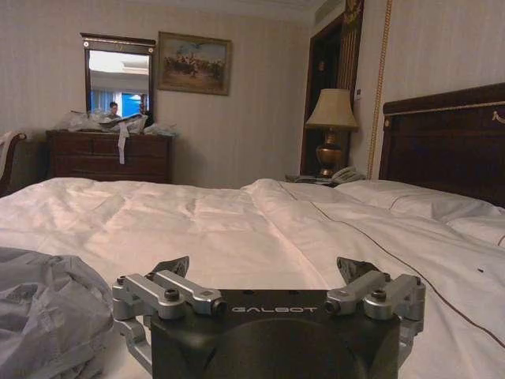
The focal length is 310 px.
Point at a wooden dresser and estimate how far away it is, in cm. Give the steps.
Location: (81, 154)
Endpoints: (50, 154), (170, 159)
Apparent size = √((170 - 50)² + (159 - 154)²) = 120 px
Physical size ≈ 114.5 cm
Distance = focal length × physical size / apparent size = 310 × 114.5 / 120 = 295.8 cm
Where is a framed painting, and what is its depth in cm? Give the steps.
Location: (193, 65)
Endpoints: (158, 60), (229, 66)
Apparent size = √((229 - 158)² + (66 - 60)²) = 71 px
Physical size ≈ 80.5 cm
Distance = focal length × physical size / apparent size = 310 × 80.5 / 71 = 351.5 cm
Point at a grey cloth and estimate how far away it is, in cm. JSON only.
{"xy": [55, 299], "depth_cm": 38.3}
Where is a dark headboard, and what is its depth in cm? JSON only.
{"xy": [444, 142], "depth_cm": 165.2}
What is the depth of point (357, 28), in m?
2.633
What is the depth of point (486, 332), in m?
0.439
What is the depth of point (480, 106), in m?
1.441
